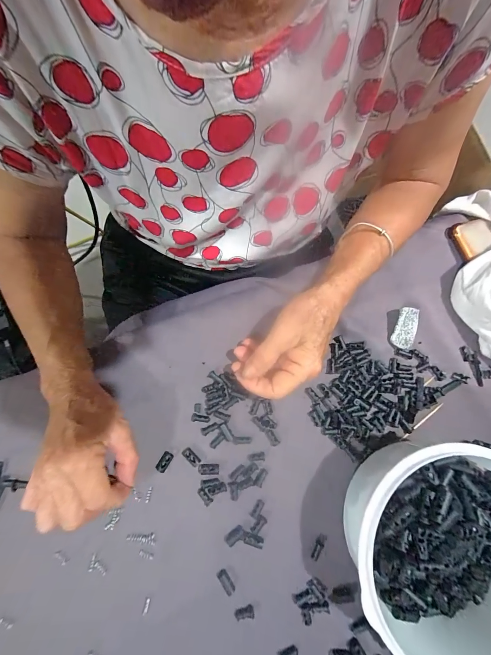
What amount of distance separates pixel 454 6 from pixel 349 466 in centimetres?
35.3

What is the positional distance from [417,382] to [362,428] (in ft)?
0.261

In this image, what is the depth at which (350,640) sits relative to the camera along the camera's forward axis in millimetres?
250

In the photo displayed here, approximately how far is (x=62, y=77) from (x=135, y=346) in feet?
0.706

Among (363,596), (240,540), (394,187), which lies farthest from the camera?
(394,187)

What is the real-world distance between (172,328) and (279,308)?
0.404 feet

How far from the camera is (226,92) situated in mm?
171

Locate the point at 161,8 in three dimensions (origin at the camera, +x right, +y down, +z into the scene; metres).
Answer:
(-0.043, -0.165, 0.141)

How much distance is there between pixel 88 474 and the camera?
0.214m

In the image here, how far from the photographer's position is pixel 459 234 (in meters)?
0.318

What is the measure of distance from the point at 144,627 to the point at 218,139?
418 millimetres

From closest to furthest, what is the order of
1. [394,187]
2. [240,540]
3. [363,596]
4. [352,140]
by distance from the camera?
[363,596] → [352,140] → [240,540] → [394,187]

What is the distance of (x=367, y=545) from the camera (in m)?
0.201

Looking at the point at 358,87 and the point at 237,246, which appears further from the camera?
the point at 237,246

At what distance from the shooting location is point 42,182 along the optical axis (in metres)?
0.230

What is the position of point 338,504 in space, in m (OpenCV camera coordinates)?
(0.092, 0.175, 0.270)

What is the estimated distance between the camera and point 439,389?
11.52 inches

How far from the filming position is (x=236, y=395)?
289 millimetres

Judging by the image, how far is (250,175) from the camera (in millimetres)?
243

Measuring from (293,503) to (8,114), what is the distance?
1.254 feet

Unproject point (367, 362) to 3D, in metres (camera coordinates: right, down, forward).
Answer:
(0.133, 0.038, 0.296)

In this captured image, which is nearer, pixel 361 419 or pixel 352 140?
pixel 352 140

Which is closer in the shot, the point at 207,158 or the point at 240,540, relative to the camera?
the point at 207,158
